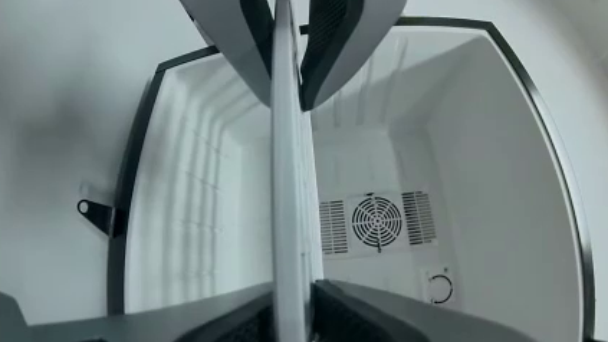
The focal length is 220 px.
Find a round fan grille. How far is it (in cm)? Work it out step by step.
Pixel: (375, 219)
Endpoints: (359, 204), (394, 239)
Size in the image = sqrt((394 - 359)**2 + (239 - 204)**2) = 49 px
Physical size ~ 8.7 cm
Distance from the camera = focal length * physical size / size in the image = 220 * 8.7 / 49 = 39.1 cm
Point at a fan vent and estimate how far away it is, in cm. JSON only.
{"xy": [417, 206], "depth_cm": 35.8}
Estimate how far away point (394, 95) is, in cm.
32.2
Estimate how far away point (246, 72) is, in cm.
9.6
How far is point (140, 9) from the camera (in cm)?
25.3
